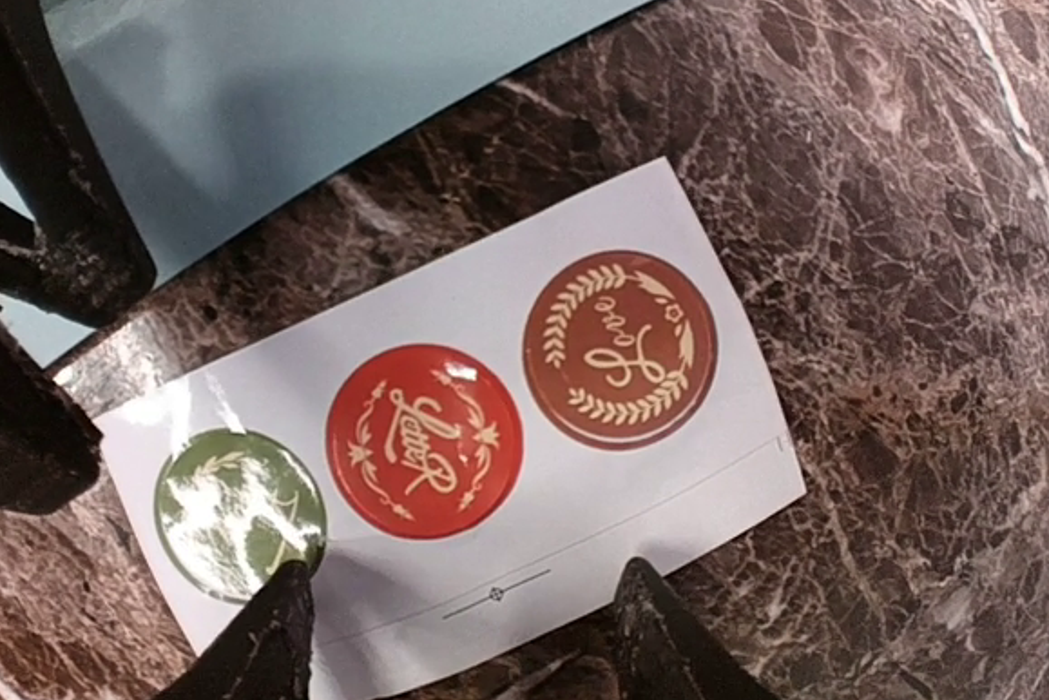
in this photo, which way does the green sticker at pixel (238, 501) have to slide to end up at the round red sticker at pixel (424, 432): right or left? right
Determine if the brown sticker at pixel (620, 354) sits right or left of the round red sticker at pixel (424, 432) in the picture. right
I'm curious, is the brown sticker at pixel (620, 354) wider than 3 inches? no
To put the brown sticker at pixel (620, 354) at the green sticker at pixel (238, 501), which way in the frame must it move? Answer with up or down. down
